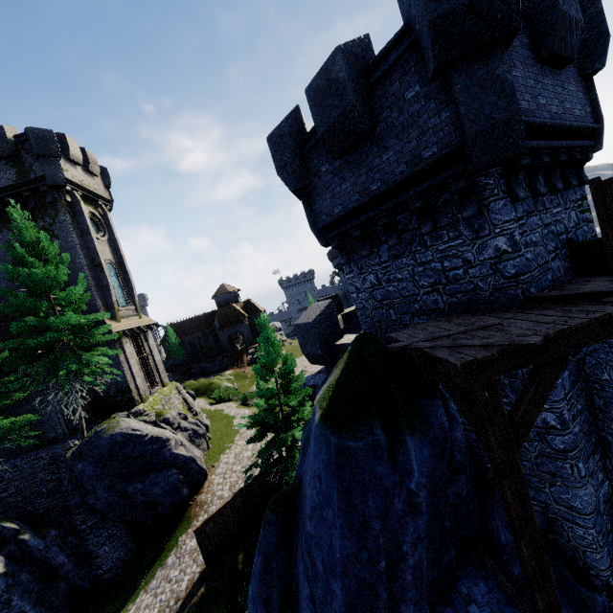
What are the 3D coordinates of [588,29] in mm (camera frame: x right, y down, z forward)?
(6848, -6732, 7441)

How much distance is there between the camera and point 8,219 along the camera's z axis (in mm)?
21125

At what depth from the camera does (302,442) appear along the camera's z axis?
11812 mm

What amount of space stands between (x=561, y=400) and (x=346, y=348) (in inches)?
229

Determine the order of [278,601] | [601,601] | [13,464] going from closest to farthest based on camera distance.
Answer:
1. [601,601]
2. [278,601]
3. [13,464]

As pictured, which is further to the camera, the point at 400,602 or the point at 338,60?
the point at 338,60

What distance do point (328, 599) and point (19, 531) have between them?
19146 millimetres

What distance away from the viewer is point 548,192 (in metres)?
6.92

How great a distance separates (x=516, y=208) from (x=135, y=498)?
22.0 m

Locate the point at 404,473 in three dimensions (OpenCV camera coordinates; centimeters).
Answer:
(186, 316, 579)

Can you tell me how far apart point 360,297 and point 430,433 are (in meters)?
4.62

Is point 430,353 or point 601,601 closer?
point 430,353

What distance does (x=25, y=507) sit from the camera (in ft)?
60.2

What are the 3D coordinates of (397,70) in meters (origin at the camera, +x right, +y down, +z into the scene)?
(1.83, -4.71, 6.12)

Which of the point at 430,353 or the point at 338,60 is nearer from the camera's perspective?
the point at 430,353

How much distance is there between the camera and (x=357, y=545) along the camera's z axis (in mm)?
6020

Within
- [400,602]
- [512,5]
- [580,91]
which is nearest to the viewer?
[512,5]

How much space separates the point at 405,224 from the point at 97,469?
19.7 m

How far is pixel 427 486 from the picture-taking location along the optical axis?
18.6 ft

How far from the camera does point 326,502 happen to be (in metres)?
6.77

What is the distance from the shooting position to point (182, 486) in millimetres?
18828

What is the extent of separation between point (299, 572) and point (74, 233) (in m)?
24.4

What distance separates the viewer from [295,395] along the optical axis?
1800 cm
